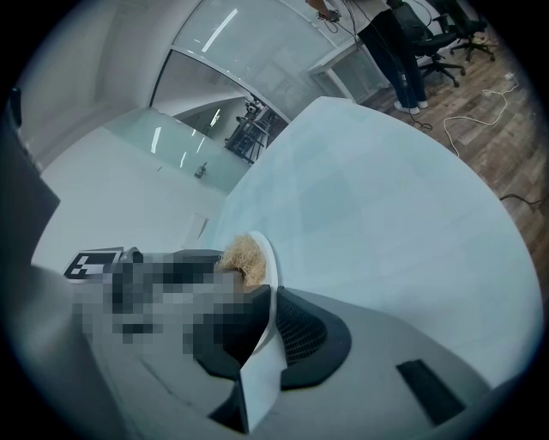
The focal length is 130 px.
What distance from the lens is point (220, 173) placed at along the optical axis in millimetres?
1446

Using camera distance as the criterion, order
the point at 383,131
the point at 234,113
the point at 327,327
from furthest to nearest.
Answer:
the point at 234,113 → the point at 383,131 → the point at 327,327

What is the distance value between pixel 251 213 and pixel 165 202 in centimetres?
113.0

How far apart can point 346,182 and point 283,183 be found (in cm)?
9.9

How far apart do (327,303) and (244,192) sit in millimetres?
293

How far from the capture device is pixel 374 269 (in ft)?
0.194

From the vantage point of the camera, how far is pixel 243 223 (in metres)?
0.239

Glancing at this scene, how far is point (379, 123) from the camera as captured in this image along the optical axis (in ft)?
0.274

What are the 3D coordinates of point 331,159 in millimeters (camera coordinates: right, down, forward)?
(59, -62, 122)

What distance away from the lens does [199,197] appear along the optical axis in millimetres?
1149

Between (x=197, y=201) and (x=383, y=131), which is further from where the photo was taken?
(x=197, y=201)

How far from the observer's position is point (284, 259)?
4.75 inches

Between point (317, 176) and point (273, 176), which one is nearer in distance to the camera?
point (317, 176)

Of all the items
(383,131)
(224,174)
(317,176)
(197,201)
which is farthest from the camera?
(224,174)

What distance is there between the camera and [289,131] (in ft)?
0.865

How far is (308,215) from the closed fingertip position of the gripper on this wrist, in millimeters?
70

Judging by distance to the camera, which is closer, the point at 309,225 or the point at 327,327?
the point at 327,327

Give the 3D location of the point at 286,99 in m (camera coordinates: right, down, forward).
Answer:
(0.133, -1.429, 1.217)

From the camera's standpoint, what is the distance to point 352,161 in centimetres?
9.9

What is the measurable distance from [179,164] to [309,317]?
160.1 centimetres

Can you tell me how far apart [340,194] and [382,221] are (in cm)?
4.1

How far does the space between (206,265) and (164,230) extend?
1.049 metres

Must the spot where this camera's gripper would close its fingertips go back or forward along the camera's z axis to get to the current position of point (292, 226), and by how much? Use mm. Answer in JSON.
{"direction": "forward", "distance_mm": 24}

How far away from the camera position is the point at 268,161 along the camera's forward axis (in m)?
0.271

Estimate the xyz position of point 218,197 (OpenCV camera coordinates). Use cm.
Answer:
(-59.9, -23.1, 129.5)

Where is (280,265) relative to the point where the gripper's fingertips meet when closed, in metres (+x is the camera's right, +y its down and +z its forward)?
(0.013, -0.009, 0.014)

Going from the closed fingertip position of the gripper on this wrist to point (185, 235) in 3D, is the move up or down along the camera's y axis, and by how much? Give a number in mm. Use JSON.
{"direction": "down", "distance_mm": 83}
